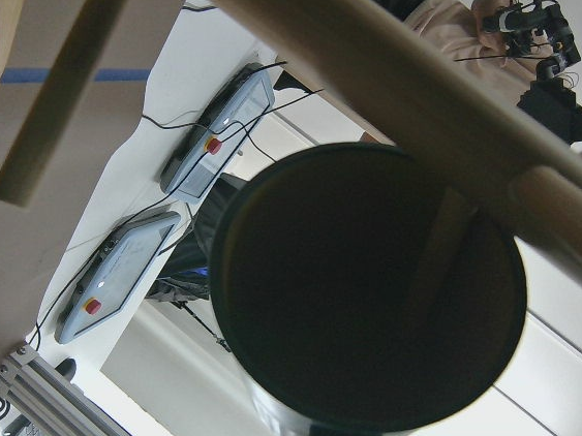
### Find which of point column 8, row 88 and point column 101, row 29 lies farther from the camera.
Of point column 8, row 88 and point column 101, row 29, the camera is farther from point column 8, row 88.

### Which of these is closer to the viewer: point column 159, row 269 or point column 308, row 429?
The nearer to the camera, of point column 159, row 269 and point column 308, row 429, is point column 308, row 429.

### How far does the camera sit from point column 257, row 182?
Seen from the camera, point column 257, row 182 lies at a depth of 11.6cm.

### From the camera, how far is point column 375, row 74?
The scene depth at point column 375, row 74 is 11.9cm.

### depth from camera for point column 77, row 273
The distance from the camera to point column 77, row 273 is 86.2cm.

